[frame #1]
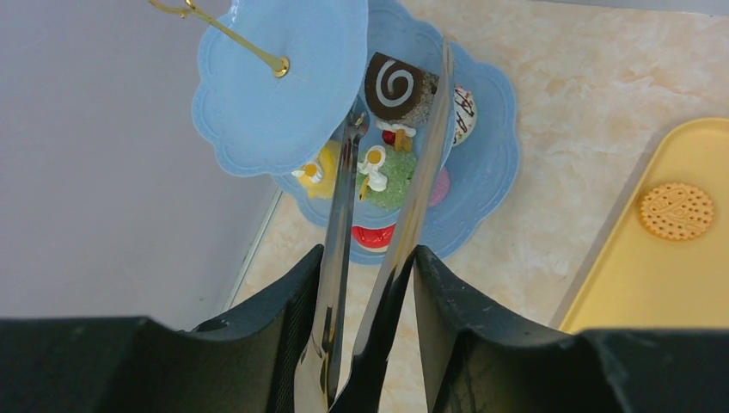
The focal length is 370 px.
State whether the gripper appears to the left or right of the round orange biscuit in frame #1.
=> Left.
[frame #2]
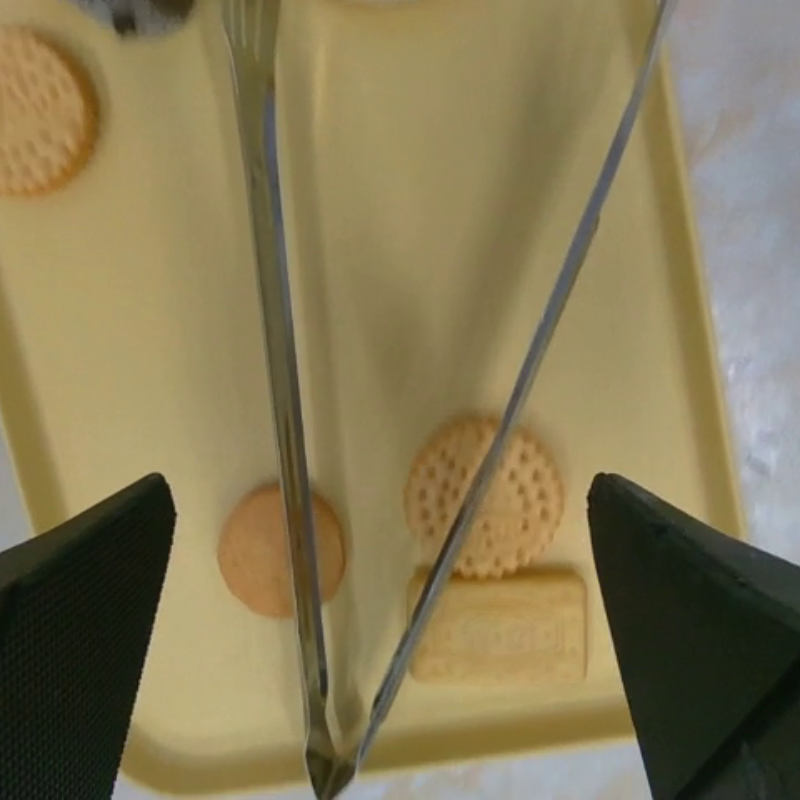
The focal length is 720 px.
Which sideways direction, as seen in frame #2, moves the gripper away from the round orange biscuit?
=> Right.
